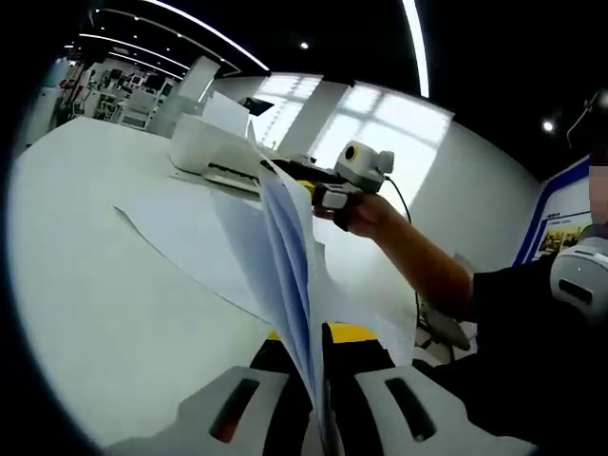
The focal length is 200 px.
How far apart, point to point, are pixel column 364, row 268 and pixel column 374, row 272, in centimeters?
3.8 cm
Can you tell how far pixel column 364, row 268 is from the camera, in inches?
20.8 in
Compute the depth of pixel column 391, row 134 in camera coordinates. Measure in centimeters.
246.7 cm
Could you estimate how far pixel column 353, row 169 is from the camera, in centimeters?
29.7 cm
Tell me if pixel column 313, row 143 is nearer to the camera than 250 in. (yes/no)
Yes
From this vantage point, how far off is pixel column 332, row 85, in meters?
2.910 m
